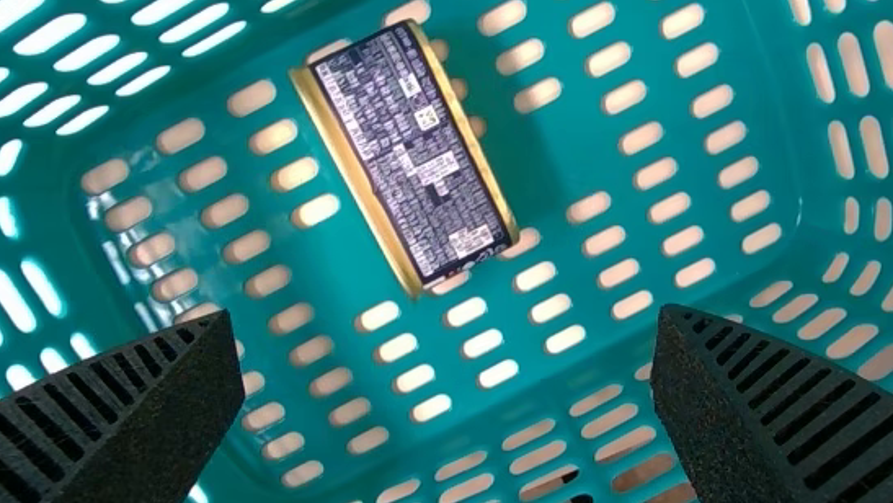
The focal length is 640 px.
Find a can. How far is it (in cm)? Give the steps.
Pixel: (415, 154)
Edge pixels: (351, 45), (466, 265)
Size in the image = sqrt((466 - 351)^2 + (265 - 45)^2) = 248 px
True size: about 8.9 cm
Distance = focal length * true size / size in the image = 640 * 8.9 / 248 = 23.0 cm
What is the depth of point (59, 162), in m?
0.26
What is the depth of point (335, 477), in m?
0.32
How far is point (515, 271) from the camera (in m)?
0.30
